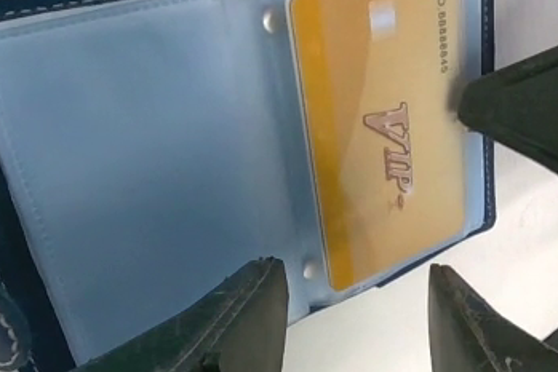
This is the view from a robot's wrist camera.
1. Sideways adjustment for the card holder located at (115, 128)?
5.2 centimetres left
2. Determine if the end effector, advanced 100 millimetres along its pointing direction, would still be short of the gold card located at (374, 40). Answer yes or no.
no
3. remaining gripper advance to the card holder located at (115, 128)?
1.6 centimetres
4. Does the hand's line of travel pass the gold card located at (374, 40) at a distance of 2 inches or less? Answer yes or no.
yes
